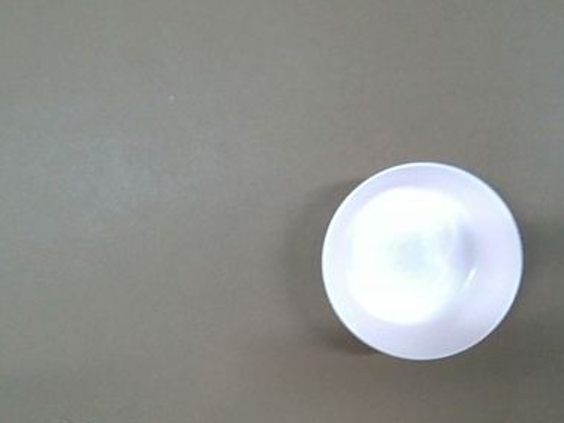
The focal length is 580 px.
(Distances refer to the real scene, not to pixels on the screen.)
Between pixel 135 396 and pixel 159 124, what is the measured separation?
18.9 cm

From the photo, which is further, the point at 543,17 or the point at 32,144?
the point at 32,144

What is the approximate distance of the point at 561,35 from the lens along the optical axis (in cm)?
37.9

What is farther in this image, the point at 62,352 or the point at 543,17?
the point at 62,352

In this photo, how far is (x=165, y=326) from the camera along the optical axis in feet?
1.312

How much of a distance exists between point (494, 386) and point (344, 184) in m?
0.172

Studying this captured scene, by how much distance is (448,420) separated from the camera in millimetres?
388

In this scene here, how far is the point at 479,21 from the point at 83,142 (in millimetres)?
277

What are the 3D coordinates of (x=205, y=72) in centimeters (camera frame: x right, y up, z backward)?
(-5.1, 9.3, -39.6)

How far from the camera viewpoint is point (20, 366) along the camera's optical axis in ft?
1.337

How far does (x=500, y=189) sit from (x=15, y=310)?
0.344 metres

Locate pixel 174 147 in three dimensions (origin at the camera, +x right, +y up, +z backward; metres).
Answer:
(-0.073, 0.043, -0.398)

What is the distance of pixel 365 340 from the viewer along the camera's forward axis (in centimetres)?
36.2

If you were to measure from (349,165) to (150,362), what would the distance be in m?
0.193

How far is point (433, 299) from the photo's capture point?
38.3cm

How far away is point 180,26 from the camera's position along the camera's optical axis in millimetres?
397

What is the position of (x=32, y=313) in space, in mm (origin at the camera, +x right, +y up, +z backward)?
(-174, -71, -406)

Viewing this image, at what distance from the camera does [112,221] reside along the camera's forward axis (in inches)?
15.81

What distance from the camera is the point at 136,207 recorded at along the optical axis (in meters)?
0.400

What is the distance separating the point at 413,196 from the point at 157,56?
0.195m
